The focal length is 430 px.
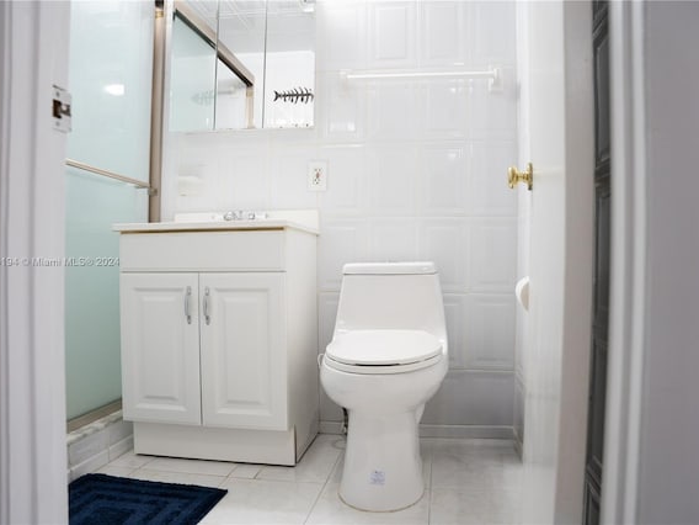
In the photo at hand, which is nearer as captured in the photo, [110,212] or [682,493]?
[682,493]

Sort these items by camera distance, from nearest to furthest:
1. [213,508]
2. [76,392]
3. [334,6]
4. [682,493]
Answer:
[682,493] < [213,508] < [76,392] < [334,6]

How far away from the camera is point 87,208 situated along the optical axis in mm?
1679

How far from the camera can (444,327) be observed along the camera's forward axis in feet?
5.40

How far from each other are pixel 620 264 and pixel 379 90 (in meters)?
1.65

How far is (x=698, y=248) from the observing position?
386mm

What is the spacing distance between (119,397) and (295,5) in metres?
1.88

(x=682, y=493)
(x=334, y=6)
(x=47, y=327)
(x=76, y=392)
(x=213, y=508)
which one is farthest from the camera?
(x=334, y=6)

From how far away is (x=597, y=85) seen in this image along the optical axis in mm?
541

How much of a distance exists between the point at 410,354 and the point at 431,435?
766 mm

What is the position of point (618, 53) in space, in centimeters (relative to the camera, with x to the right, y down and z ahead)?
(28, -22, 44)

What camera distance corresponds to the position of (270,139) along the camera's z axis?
6.42ft

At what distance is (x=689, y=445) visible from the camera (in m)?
0.39

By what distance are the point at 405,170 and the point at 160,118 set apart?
3.91 ft

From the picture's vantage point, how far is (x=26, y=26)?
485 millimetres

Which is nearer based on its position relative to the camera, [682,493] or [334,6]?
[682,493]

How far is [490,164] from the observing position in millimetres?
1819

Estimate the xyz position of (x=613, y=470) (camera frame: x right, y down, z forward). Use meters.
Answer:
(0.28, 0.22, 0.45)

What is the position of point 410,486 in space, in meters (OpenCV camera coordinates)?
(0.19, 0.69, 1.30)

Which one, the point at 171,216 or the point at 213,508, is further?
the point at 171,216

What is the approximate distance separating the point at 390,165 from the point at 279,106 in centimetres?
58

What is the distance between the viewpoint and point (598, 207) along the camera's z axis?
57cm

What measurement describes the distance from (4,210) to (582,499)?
753 mm
